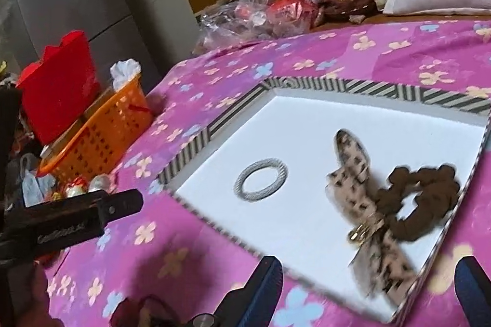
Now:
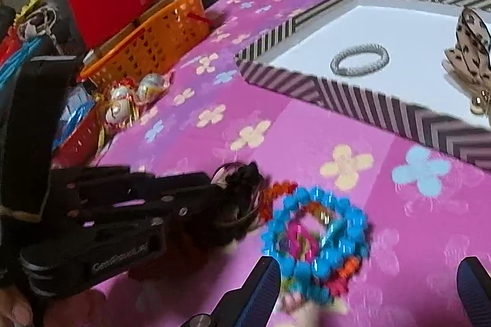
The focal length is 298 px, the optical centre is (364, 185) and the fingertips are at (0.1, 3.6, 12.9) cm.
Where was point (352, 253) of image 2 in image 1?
out of view
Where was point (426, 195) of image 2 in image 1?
out of view
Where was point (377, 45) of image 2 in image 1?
[276, 160]
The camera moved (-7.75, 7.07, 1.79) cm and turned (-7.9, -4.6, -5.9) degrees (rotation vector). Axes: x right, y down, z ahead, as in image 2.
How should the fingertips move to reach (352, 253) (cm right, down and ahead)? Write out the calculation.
Match in image 1: out of view, so can't triangulate
Estimated depth ≈ 15.2 cm
Right of the camera = (x − centre x) × depth / focal length = (352 − 364) × 15.2 / 298 = -0.6 cm
Down from the camera = (y − centre y) × depth / focal length = (253 − 185) × 15.2 / 298 = 3.5 cm
From the fingertips = (right, down, depth) − fingertips = (-0.6, 3.5, 15.2) − (0.1, 3.6, 12.9) = (-0.7, -0.1, 2.3) cm
Would the fingertips close on that exact spot? no
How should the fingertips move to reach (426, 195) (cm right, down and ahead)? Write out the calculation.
Match in image 1: out of view, so can't triangulate
Estimated depth ≈ 18.1 cm
Right of the camera ≈ 3.9 cm
Down from the camera ≈ 0.7 cm
From the fingertips = (right, down, depth) − fingertips = (3.9, 0.7, 18.1) − (0.1, 3.6, 12.9) = (3.8, -2.9, 5.2) cm
Would the fingertips close on that exact spot? no
